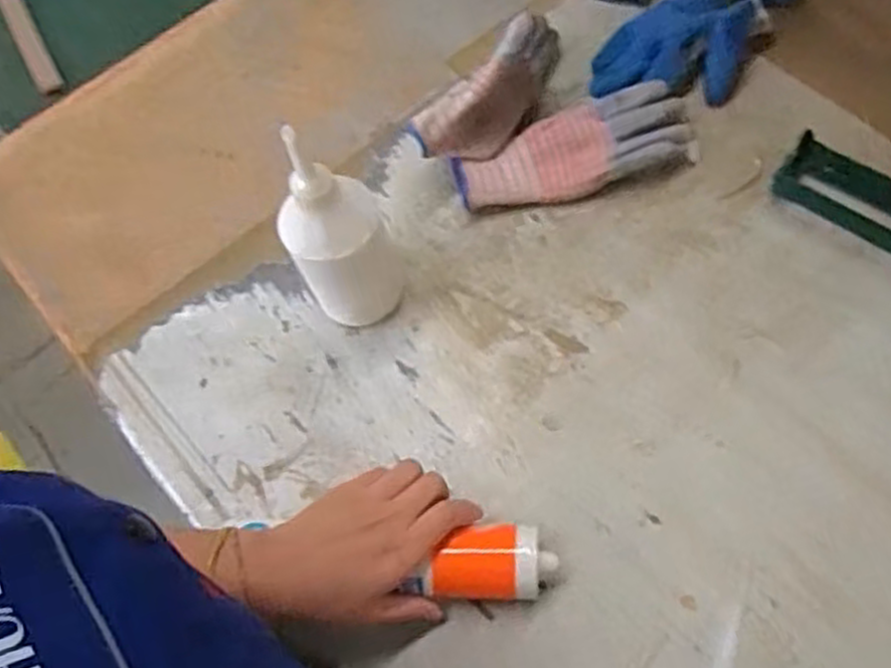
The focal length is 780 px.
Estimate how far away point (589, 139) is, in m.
0.642
